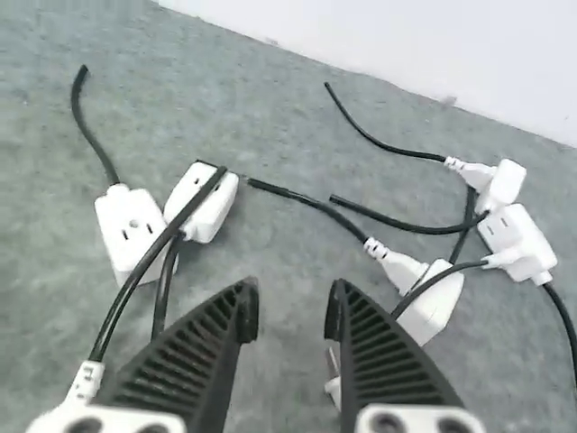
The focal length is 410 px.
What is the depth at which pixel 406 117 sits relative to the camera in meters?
0.393

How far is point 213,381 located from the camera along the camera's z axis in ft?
0.285

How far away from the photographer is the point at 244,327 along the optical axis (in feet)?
0.387

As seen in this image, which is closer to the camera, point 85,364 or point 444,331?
point 85,364

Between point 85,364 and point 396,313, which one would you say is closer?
point 85,364

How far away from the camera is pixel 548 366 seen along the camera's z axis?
252mm

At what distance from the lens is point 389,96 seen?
0.408 m

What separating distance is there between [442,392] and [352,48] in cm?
38.1

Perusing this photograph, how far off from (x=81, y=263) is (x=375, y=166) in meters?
0.222

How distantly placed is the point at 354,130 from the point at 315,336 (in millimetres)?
200

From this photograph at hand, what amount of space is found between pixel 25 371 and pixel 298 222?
0.535 feet

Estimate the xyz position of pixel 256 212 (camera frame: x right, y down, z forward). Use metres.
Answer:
(-0.026, -0.003, 0.263)

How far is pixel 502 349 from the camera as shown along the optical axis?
0.250 meters

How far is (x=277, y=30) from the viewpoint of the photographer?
0.399 meters

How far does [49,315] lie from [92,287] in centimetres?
2.2

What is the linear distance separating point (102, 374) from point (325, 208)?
0.163 metres

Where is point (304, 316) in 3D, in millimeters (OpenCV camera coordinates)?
(4, 55, 225)

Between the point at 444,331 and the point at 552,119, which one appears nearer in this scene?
the point at 444,331

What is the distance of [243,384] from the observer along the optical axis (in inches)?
7.57

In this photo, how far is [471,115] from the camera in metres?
0.435

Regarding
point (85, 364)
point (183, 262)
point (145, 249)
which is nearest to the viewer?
point (85, 364)

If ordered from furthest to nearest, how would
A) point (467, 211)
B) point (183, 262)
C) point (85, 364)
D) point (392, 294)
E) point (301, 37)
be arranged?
point (301, 37), point (467, 211), point (392, 294), point (183, 262), point (85, 364)

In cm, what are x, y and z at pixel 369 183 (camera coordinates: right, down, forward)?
(5.6, -2.6, 31.5)
